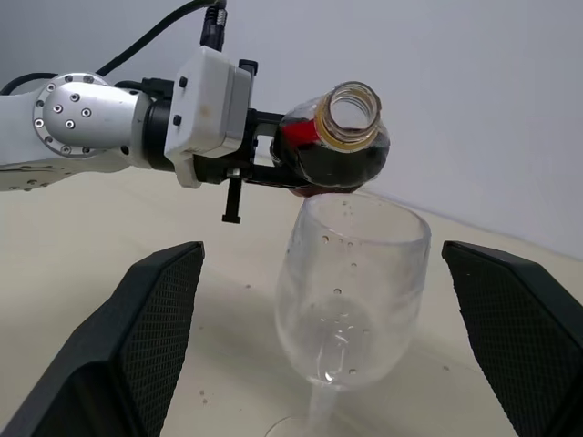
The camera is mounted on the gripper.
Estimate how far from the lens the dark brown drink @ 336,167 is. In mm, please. Estimated at 183 mm.
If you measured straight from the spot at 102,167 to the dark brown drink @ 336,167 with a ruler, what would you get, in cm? Approximately 16.1 cm.
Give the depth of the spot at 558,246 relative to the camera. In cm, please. It's 56.3 cm away.
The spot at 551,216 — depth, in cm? 55.8 cm from the camera.
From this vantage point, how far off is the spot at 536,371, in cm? Close to 6.7 cm.
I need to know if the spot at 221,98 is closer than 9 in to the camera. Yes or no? yes
